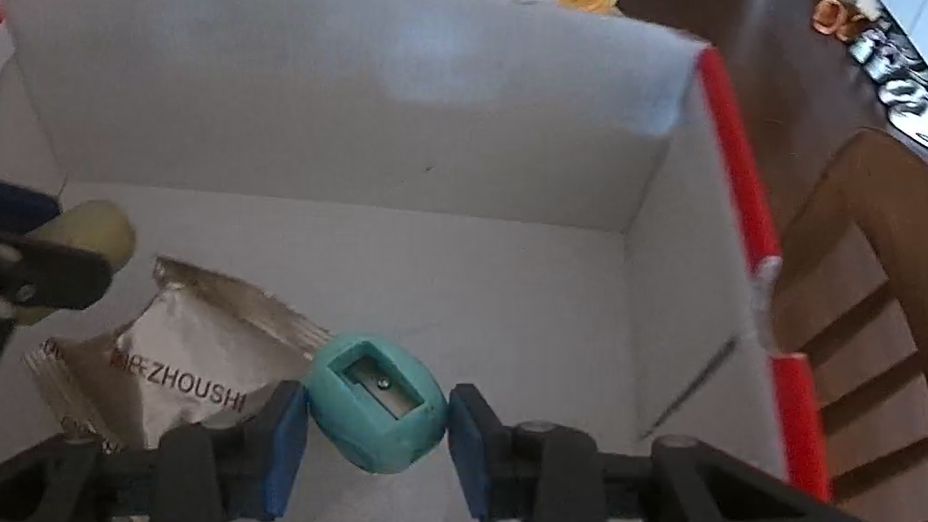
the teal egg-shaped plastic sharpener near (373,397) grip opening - 0.033 m.
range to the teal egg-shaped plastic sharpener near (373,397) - 0.143 m.
